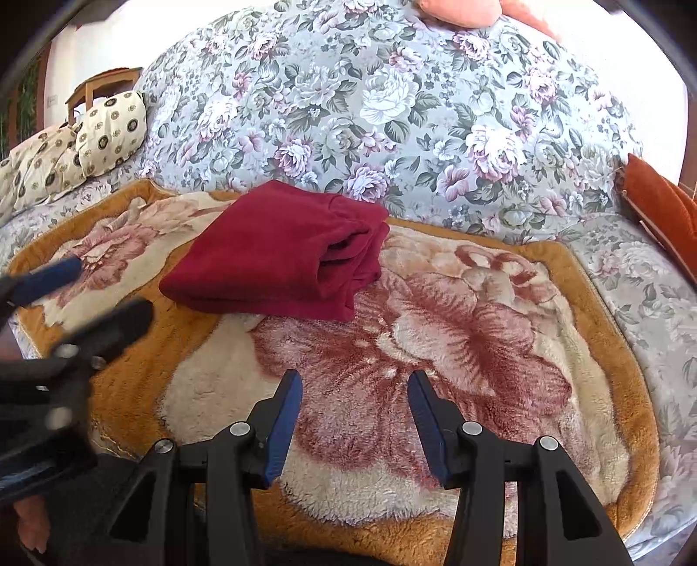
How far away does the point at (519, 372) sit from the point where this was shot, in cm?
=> About 19.1cm
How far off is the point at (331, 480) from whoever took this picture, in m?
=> About 0.136m
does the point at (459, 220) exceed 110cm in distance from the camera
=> No
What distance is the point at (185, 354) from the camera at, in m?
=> About 0.186m
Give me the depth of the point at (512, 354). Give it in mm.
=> About 208mm
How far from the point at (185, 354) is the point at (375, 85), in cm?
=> About 52.6cm
